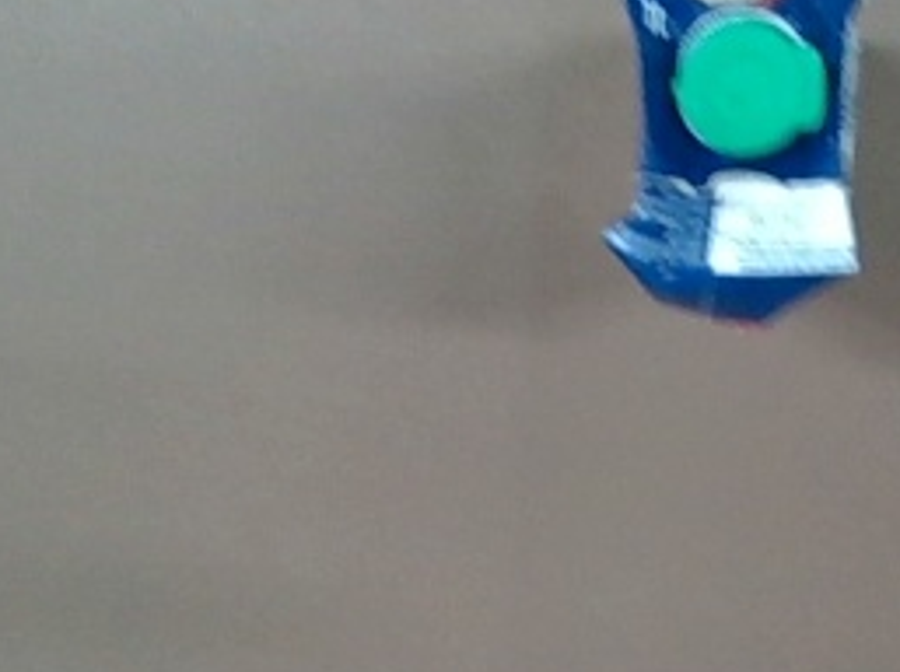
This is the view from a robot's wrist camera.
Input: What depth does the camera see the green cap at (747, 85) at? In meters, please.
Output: 0.320
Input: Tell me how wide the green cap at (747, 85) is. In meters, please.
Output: 0.035
